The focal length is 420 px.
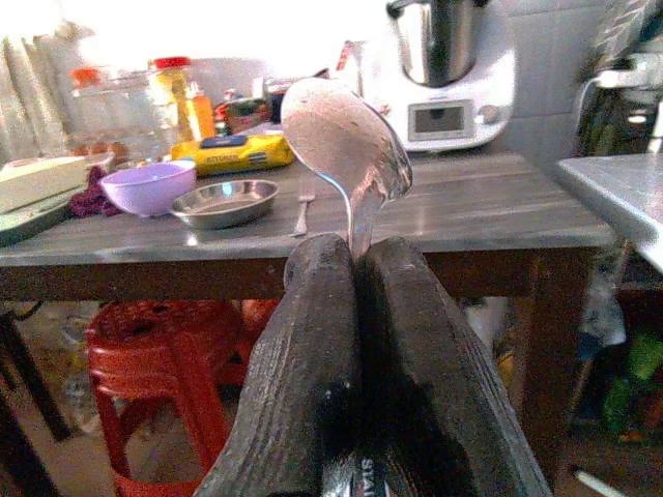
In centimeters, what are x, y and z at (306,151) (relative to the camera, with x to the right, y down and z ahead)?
(-0.6, -2.5, 11.8)

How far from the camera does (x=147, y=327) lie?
857 millimetres

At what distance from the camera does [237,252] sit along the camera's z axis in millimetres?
508

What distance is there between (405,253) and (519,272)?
41.5 centimetres

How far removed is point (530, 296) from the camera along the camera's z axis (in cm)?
46.7

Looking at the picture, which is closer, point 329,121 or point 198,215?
point 329,121

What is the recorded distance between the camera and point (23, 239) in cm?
64.8

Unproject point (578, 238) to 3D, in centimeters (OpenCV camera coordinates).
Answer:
(25.8, -0.4, 42.6)

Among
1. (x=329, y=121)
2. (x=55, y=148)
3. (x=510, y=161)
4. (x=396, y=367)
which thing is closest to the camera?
(x=396, y=367)

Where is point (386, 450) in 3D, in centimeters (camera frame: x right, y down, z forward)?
(0.9, 3.2, 6.5)

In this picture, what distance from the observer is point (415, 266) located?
0.263 ft

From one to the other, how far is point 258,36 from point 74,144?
64.1cm

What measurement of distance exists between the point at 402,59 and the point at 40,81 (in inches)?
39.84

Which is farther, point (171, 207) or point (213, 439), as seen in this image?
point (213, 439)

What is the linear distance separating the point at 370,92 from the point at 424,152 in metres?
0.164

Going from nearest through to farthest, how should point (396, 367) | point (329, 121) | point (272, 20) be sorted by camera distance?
point (396, 367)
point (329, 121)
point (272, 20)

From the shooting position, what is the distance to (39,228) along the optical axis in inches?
26.55

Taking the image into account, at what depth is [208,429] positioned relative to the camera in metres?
0.872

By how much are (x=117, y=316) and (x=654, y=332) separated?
1.110 metres

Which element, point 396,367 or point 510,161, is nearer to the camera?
point 396,367

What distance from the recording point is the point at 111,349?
828 millimetres

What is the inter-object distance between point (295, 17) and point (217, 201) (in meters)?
0.612

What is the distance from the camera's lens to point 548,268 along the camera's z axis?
44.6 cm
